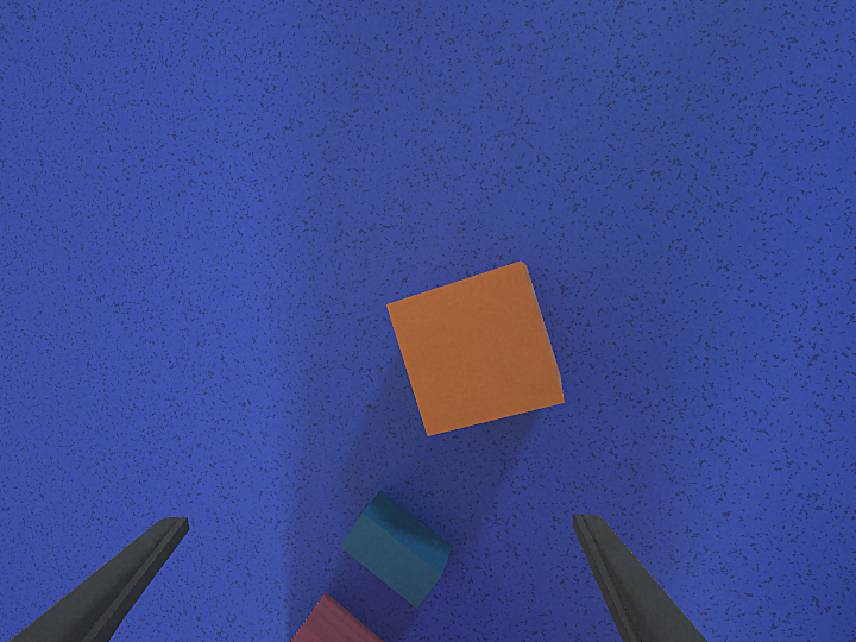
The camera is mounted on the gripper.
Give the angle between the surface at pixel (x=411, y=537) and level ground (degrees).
90
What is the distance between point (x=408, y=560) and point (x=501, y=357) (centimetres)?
9.0
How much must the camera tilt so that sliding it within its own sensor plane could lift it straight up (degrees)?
76
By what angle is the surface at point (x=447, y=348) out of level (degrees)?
0
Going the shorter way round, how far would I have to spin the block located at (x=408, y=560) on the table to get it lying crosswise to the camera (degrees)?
33
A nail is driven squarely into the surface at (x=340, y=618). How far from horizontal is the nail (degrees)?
0
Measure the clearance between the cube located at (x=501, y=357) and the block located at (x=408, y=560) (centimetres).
4.9
